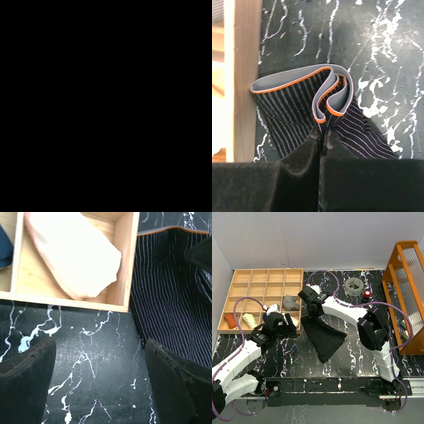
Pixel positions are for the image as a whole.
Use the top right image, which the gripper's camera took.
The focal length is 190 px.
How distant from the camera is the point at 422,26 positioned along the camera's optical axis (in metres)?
0.165

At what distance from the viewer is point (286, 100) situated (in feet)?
0.611

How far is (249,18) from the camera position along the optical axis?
158 millimetres

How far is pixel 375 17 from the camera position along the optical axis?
168 mm

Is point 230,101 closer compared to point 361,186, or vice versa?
point 361,186

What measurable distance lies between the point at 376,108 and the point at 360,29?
0.079 meters

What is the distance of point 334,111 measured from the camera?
0.454 ft

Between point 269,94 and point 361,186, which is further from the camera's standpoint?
point 269,94

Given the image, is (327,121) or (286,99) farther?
(286,99)

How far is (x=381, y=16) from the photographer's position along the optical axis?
0.548 feet

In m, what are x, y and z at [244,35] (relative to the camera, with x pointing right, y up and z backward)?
(-0.057, 0.055, -0.154)

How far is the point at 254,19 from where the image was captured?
16.7 cm

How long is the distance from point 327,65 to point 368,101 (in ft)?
0.182

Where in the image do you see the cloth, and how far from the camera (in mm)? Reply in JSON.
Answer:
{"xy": [287, 116], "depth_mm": 198}

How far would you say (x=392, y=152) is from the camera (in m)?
0.207

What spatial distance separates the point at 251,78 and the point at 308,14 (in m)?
0.078

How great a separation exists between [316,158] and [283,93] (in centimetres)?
10.8

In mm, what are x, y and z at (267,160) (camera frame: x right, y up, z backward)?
(-60, -65, -231)
